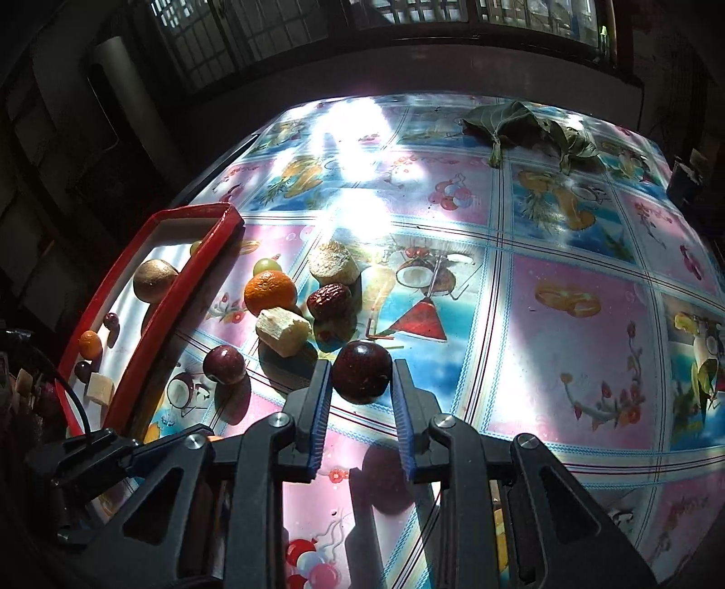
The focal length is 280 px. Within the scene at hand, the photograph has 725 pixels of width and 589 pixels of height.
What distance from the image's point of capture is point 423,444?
7.3 centimetres

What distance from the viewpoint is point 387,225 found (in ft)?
0.74

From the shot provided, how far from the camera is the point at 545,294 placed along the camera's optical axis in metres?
0.16

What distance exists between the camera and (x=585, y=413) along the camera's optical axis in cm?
10.8

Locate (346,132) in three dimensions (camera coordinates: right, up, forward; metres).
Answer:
(-0.019, 0.256, 0.375)

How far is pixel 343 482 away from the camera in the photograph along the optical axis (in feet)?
0.40

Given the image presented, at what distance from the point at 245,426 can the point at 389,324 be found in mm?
113

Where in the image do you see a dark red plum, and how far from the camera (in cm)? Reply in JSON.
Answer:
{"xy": [361, 371], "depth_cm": 11.2}

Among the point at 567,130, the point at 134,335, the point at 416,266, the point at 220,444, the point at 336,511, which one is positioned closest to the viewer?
the point at 220,444

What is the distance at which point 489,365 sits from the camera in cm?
14.2

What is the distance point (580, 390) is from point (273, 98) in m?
1.63

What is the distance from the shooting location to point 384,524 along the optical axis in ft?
0.34

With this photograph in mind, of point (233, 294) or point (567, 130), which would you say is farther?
point (567, 130)

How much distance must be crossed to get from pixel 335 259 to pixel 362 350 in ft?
0.29

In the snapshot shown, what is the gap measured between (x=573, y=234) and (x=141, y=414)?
39.8 centimetres

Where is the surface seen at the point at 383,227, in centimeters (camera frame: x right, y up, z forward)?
(2.0, 5.8, 22.4)

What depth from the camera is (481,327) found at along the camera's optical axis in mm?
156

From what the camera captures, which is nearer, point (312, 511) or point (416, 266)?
point (312, 511)
